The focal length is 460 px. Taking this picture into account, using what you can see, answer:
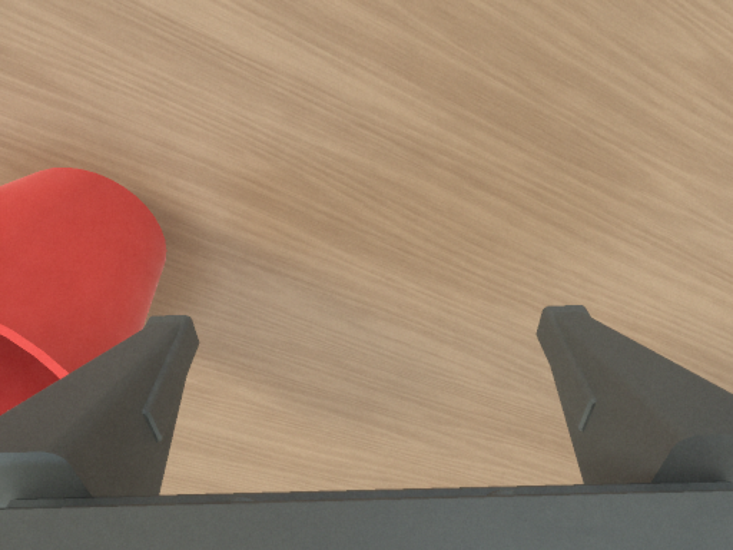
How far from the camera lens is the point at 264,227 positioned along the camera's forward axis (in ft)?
0.566

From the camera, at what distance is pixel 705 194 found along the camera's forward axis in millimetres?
164

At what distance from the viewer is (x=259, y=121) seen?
0.150 meters

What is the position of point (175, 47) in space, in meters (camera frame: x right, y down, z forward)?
(-0.057, -0.068, 0.137)

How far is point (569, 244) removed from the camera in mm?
176

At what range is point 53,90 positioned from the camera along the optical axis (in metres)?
0.144

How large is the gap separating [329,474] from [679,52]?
0.252m

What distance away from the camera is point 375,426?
24.2 centimetres

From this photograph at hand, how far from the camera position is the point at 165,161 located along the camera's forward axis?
15.8 centimetres

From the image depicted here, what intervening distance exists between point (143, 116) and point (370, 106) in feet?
0.240

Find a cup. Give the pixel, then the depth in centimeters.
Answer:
[70,275], 11.8 centimeters

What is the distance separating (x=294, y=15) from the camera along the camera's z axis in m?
0.132

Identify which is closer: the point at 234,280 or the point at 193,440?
the point at 234,280

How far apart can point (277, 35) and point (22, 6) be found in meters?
0.072

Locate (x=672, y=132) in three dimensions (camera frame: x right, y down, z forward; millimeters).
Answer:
(101, -47, 151)

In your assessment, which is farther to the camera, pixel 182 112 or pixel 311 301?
pixel 311 301

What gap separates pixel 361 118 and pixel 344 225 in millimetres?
40

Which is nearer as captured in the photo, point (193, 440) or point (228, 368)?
point (228, 368)
